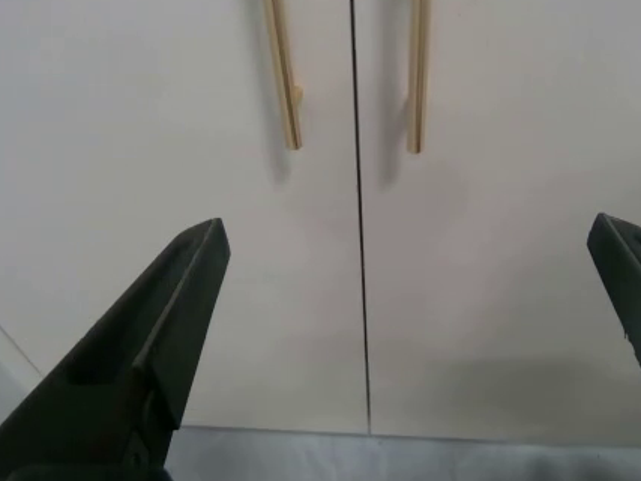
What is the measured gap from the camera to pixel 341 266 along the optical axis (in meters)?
0.439

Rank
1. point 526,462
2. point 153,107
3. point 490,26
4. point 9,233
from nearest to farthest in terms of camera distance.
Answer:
1. point 490,26
2. point 153,107
3. point 9,233
4. point 526,462

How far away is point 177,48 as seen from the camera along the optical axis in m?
0.320

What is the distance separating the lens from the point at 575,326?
46.0 cm

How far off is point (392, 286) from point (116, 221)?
0.245 m

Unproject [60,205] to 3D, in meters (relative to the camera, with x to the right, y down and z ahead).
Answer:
(-0.211, -0.029, 0.422)

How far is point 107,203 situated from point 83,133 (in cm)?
6.5

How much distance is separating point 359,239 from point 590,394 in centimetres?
36.1

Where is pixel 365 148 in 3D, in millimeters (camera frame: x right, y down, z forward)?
(33, -67, 355)

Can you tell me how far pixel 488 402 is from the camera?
0.571m

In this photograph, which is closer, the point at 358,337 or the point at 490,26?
the point at 490,26

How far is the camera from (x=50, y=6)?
1.024 feet

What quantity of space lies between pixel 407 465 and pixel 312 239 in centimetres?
48.5

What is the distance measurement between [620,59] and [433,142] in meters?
0.129

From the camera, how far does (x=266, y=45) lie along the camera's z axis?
0.312m

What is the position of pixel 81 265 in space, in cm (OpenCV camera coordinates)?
(-21.8, 2.3, 47.1)

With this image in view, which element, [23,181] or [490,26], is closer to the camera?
[490,26]

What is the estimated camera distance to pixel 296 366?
0.555m

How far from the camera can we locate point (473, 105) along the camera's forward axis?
321 mm

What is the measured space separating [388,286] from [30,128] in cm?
30.7

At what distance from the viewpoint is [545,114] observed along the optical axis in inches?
12.50

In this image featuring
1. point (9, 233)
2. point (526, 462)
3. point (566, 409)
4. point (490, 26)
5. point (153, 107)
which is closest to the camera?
point (490, 26)

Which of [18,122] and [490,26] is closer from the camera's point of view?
[490,26]
